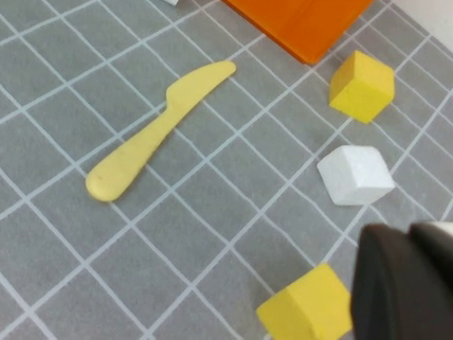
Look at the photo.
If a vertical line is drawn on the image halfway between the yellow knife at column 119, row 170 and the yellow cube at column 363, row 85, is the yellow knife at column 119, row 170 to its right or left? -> left
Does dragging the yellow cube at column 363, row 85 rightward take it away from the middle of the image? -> yes
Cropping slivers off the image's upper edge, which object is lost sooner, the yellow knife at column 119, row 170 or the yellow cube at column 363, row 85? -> the yellow cube
